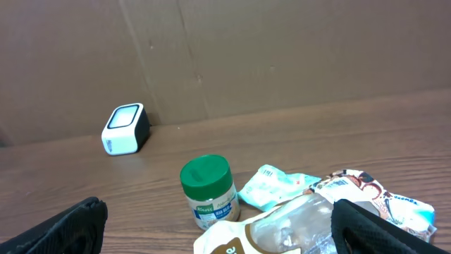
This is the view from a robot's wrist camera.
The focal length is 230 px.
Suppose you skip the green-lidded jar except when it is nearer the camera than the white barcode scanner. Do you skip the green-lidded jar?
no

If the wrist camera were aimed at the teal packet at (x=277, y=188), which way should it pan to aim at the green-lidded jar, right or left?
left

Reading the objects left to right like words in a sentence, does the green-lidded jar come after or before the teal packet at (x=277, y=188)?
before

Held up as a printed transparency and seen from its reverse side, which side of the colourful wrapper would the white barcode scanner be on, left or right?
right

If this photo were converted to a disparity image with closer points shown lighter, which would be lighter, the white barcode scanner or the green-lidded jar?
the green-lidded jar

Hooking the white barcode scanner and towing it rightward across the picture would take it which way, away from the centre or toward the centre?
toward the centre

